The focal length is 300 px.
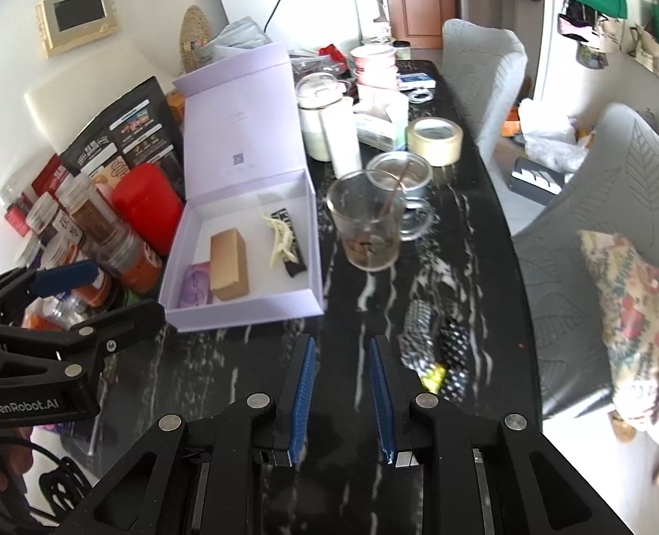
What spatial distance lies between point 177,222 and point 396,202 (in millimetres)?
367

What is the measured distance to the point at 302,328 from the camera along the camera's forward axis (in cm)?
36.4

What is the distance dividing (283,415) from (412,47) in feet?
13.69

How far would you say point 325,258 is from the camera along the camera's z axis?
41.7 cm

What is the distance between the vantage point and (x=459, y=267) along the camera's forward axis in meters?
0.37

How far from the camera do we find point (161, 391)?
34.6cm

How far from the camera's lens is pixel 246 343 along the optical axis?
1.201 ft

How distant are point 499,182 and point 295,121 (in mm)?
1409

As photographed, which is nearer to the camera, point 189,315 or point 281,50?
point 189,315

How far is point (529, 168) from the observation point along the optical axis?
1237 mm

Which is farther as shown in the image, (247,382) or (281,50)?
(281,50)

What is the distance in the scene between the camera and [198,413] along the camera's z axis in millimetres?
321

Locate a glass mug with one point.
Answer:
(372,225)

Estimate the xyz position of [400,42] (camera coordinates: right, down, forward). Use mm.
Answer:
(737, -2420, 2429)

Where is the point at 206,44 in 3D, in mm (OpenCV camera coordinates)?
(-304, -537, 518)

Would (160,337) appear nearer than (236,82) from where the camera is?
Yes

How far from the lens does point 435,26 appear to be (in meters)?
2.61

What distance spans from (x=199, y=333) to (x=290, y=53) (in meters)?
0.90
